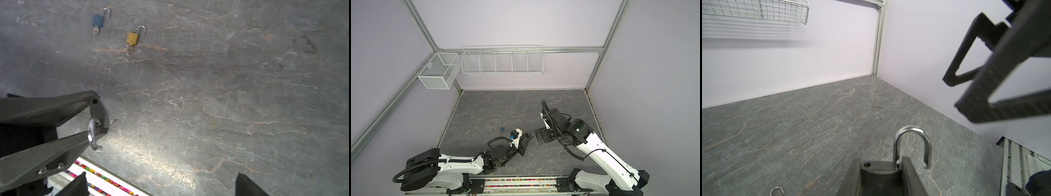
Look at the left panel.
How far away from the fingertips is the blue padlock at (98, 19)?
Answer:
396 mm
how far ahead of the gripper tips is the shackle at (91, 134) along its axis
Answer:
46 mm
Which way is the gold padlock at (132, 37), left or right of the gripper jaws?
Answer:
left
Would the gripper still be short of the gold padlock at (132, 37) after advancing 150 mm in the direction it points? Yes or no?
Answer:
yes
How far left or right should I steer the arm to line up with the shackle at (91, 134)?
Answer:
left: 62 mm
What's the tool-frame vertical offset between the gripper's line and the gold padlock at (132, 37)?
Answer:
up: 45 mm
